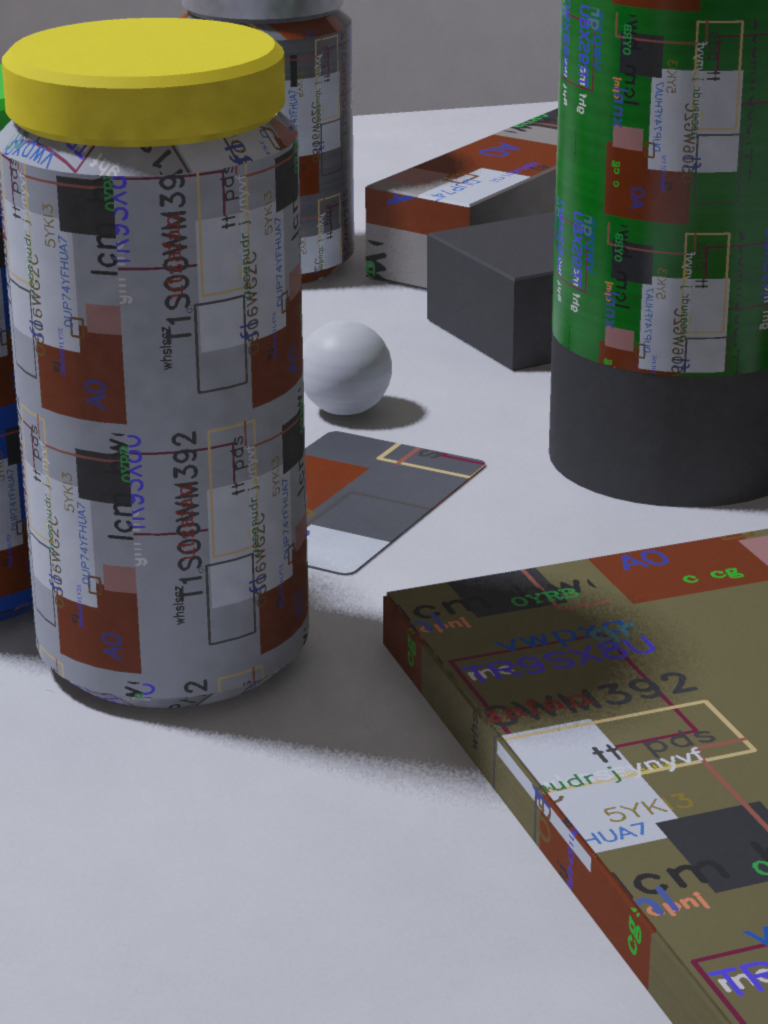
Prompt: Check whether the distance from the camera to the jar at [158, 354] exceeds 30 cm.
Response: yes

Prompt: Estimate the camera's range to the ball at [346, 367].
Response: approx. 67.0 cm

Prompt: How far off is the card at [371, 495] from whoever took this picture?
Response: approx. 63.0 cm

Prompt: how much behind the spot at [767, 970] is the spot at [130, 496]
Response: approx. 8.9 cm

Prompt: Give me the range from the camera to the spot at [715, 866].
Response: approx. 43.3 cm

